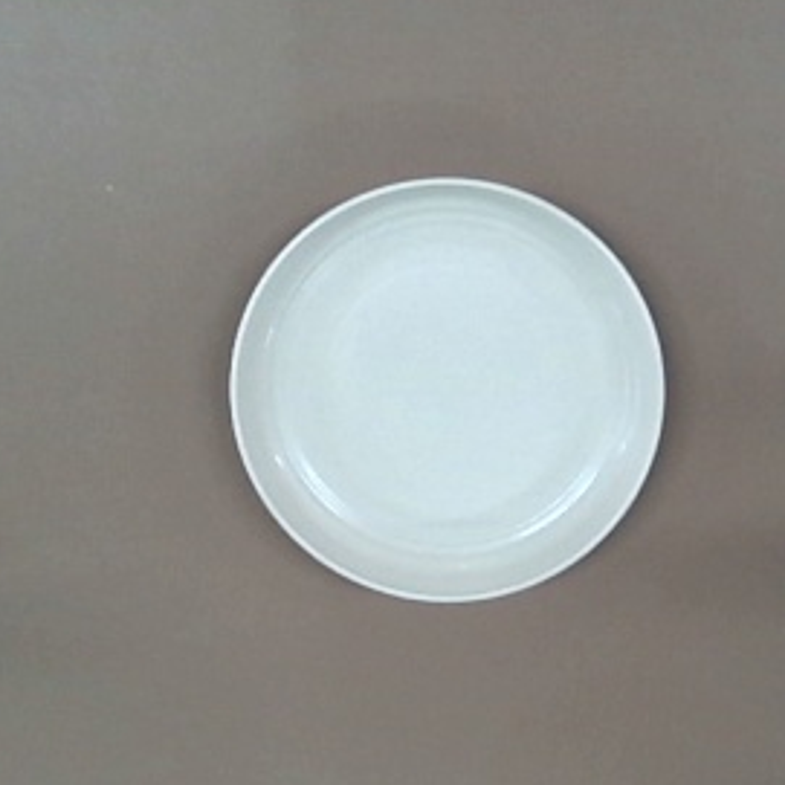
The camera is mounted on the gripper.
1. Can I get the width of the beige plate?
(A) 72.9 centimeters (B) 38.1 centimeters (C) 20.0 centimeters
C
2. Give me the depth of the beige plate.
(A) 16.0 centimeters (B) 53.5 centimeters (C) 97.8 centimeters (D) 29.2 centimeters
B
